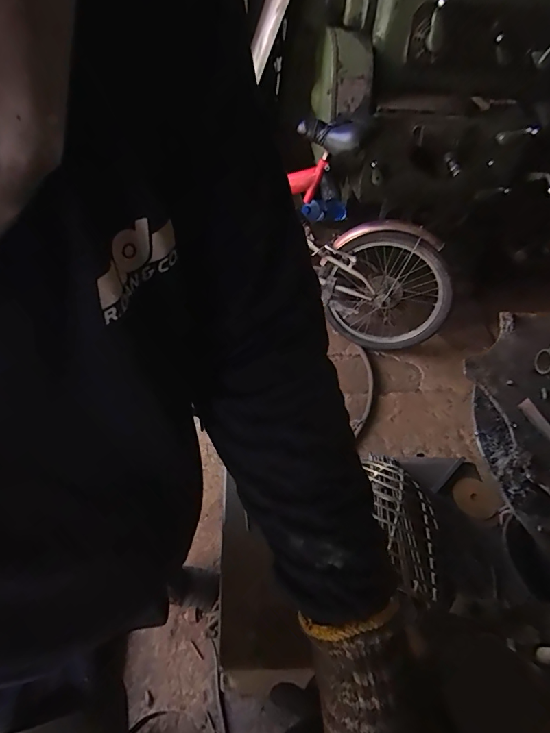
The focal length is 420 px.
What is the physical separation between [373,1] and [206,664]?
1843 mm

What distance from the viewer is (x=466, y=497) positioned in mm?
785

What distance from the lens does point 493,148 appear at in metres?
1.399

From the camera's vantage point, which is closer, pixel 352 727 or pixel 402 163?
pixel 352 727

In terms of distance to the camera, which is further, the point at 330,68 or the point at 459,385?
the point at 459,385

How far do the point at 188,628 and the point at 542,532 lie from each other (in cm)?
93.7

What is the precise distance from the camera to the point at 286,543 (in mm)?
280

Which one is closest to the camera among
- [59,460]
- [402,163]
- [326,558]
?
[59,460]

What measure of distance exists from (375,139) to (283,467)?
4.532 ft

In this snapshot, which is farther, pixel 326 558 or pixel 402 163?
pixel 402 163

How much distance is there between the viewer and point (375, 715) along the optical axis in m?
0.233

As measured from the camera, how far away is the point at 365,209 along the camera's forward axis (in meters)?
1.592

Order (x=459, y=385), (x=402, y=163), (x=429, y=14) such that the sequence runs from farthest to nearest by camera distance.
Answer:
1. (x=459, y=385)
2. (x=402, y=163)
3. (x=429, y=14)

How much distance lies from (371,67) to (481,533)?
1.317 meters

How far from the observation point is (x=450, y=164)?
4.394ft

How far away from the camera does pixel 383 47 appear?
1.296 meters

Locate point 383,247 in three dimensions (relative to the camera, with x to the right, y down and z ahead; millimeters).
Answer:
(379, -417, 1486)

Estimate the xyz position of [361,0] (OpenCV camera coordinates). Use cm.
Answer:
(25.4, -107.5, 124.3)

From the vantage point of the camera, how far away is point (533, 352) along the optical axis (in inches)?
23.27

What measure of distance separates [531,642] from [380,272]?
1336 mm

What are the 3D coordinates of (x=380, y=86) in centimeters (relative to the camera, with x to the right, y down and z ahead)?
(32.8, -86.7, 131.3)

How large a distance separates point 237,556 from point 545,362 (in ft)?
1.776

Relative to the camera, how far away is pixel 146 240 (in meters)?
0.190
